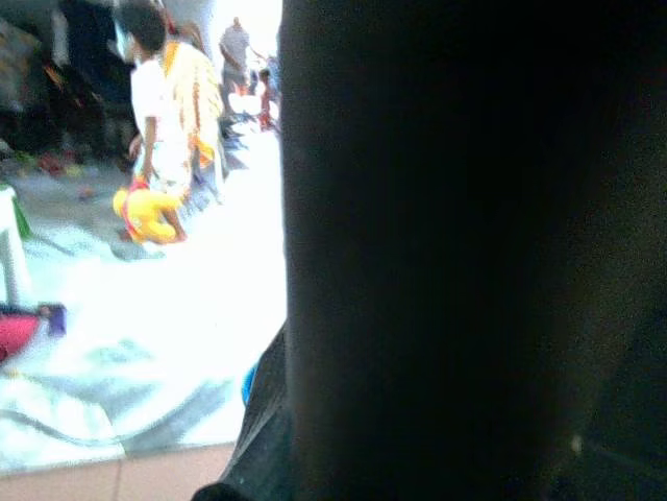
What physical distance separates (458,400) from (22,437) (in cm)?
119.8

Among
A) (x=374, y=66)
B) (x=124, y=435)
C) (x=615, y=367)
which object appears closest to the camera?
(x=374, y=66)

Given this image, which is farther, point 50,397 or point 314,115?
point 50,397

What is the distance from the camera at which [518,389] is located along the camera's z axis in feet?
0.204

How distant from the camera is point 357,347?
0.199ft

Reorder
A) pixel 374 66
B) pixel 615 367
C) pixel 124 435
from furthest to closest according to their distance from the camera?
pixel 124 435 → pixel 615 367 → pixel 374 66

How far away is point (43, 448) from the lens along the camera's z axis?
91.8 cm

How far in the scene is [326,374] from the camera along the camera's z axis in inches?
2.48

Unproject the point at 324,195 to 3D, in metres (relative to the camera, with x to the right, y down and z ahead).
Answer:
(-0.001, -0.007, 0.057)

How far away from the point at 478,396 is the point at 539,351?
0.011 meters

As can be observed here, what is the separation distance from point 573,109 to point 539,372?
1.44 inches

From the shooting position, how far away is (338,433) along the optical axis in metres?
0.064

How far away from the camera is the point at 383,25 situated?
0.168 ft

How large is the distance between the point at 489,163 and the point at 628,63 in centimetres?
2.0

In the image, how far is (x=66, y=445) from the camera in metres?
0.934

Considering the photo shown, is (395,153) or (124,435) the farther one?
(124,435)

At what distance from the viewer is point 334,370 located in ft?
0.205

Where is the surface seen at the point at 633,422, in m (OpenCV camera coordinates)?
(0.060, 0.035, 0.086)

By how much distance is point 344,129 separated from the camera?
0.054 metres

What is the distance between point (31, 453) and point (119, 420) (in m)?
0.170

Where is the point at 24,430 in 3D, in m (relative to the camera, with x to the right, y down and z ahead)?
(-0.700, 0.410, 0.959)
